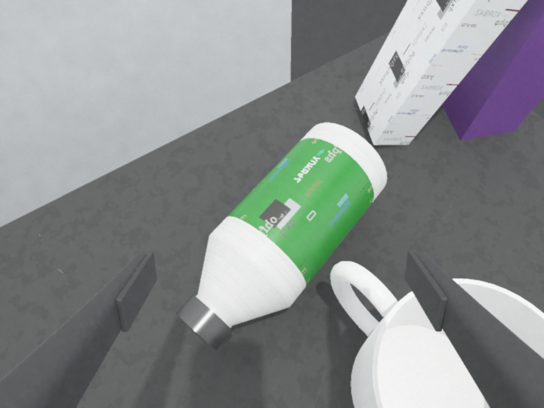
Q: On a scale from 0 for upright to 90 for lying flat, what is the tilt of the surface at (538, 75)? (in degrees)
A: 0 deg
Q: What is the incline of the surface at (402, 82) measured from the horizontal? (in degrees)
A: 76 deg
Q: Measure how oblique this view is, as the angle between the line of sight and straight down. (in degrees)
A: 28 deg
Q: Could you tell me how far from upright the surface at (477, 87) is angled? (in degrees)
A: 0 deg
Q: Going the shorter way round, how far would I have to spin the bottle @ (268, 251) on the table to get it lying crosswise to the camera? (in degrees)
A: 50 deg
